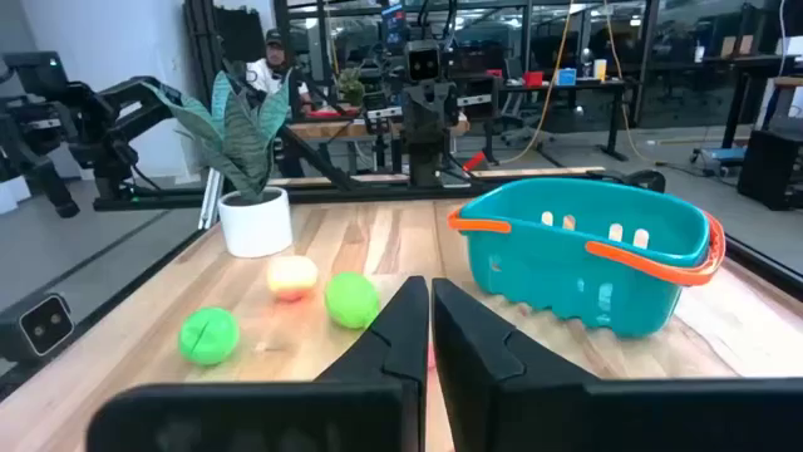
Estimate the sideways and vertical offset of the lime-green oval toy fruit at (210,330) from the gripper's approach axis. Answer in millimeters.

172 mm left / 147 mm down.

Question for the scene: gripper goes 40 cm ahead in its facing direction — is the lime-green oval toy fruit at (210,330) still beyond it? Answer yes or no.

No.

